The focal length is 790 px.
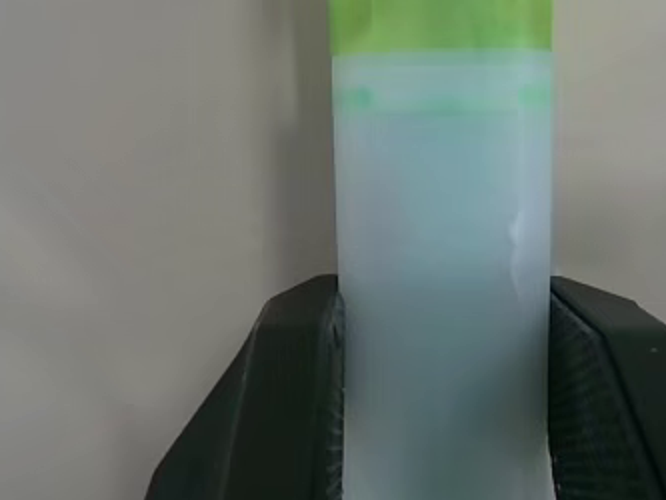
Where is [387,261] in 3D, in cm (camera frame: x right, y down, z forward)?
(0.6, 0.1, 8.8)

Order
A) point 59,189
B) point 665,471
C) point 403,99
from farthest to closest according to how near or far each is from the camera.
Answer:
point 59,189, point 403,99, point 665,471

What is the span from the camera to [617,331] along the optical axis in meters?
0.076

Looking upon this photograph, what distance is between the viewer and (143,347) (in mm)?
109

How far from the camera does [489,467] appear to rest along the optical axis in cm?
8.9

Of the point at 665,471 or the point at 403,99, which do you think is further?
the point at 403,99

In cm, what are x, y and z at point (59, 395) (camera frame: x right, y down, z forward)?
(-3.9, 2.1, 11.5)

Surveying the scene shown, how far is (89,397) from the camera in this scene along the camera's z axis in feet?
0.371

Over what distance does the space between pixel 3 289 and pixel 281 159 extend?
0.156ft

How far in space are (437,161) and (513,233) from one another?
12 mm

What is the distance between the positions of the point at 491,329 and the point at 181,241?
0.042 m

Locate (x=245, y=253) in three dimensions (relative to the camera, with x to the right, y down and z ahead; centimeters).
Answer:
(-1.1, 0.0, 10.0)

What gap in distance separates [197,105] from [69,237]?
27mm

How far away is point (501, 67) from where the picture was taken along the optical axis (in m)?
0.081

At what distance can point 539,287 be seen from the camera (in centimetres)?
8.8

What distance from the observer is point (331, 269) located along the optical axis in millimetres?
95

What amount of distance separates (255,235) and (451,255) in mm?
27

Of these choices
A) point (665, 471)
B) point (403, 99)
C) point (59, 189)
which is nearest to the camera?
point (665, 471)

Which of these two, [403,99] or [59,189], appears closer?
[403,99]

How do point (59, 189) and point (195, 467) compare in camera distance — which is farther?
point (59, 189)

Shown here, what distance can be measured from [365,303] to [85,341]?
4.5cm

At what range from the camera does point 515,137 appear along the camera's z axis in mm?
83

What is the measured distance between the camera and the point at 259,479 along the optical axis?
6.5 centimetres
